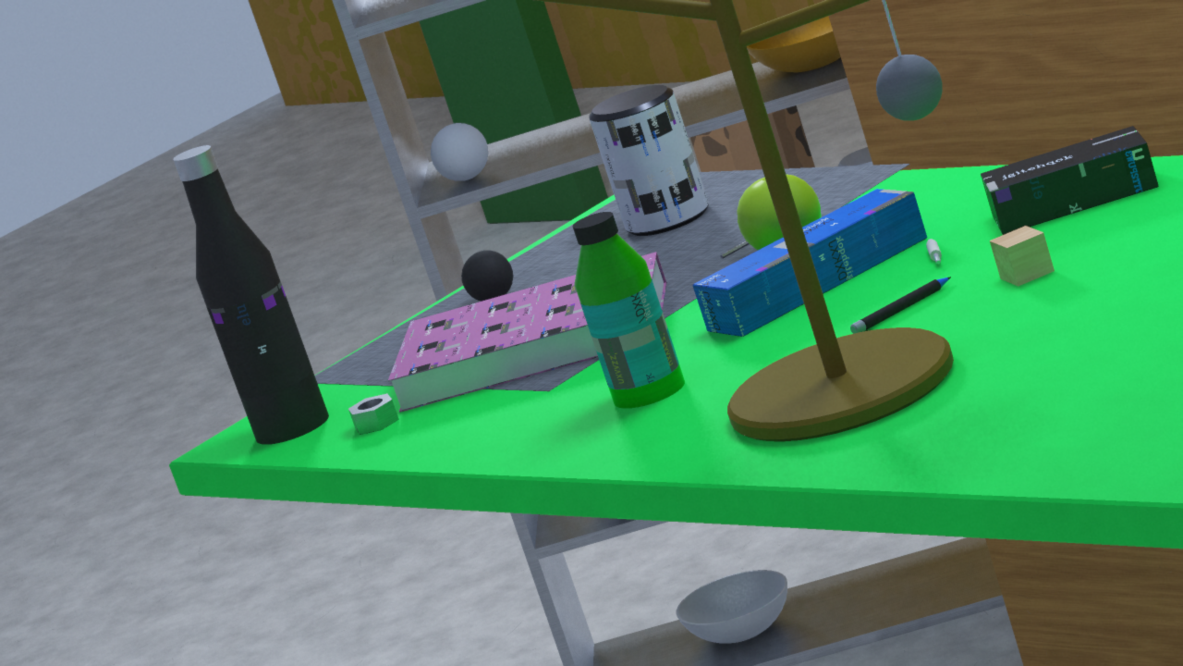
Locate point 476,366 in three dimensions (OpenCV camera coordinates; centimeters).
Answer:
(-8.7, 2.6, 242.0)

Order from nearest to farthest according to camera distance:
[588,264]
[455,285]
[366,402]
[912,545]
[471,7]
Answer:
[588,264] → [366,402] → [455,285] → [912,545] → [471,7]

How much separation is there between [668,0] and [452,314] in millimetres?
516

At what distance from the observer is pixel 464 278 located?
2.63m

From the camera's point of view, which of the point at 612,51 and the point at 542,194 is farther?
the point at 612,51

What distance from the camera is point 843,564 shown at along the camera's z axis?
13.292 ft

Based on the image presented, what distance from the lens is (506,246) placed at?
19.673 ft

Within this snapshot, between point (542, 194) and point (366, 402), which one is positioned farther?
point (542, 194)

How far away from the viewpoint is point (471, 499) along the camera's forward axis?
7.410 feet

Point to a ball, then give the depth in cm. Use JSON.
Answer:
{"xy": [487, 275], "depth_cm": 261.5}

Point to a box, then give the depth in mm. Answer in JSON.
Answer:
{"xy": [833, 252], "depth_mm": 2385}

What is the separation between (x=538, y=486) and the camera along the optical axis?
2.20m

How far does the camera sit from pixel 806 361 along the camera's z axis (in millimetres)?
2208

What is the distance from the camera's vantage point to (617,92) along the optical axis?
688.9 centimetres

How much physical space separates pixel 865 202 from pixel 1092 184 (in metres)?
0.17

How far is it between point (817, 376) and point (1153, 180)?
360mm

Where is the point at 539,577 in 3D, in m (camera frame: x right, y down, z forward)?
(-0.062, 0.289, 3.782)

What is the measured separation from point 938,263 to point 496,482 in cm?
37.8

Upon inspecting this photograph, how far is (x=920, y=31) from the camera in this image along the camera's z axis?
2.99m
